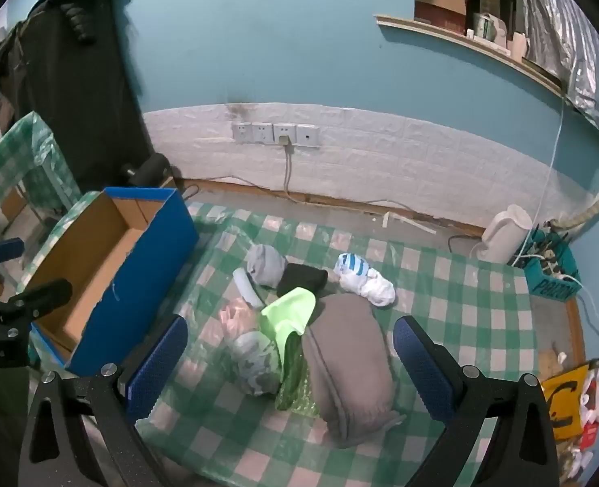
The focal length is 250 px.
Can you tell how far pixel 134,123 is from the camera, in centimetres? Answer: Looks like 86.5 cm.
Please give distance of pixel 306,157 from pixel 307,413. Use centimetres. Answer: 83.0 cm or so.
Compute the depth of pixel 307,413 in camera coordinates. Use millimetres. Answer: It's roughly 247 mm from the lens.
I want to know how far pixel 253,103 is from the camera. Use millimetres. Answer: Estimated at 774 mm.
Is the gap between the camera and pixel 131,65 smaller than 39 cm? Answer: No.
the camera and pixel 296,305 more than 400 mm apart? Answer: No.
